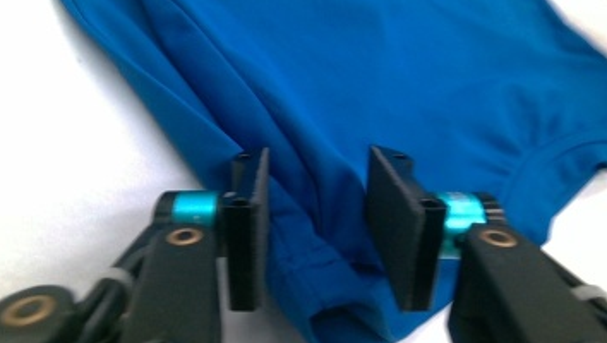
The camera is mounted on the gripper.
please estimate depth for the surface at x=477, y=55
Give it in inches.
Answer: ~8.6 in
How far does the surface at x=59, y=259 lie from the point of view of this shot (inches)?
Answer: ~3.3 in
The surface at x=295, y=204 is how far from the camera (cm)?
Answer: ~10.4 cm
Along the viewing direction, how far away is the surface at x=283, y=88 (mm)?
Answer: ~122 mm
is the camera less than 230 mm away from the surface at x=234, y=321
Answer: Yep
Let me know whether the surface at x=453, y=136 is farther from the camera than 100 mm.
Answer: Yep
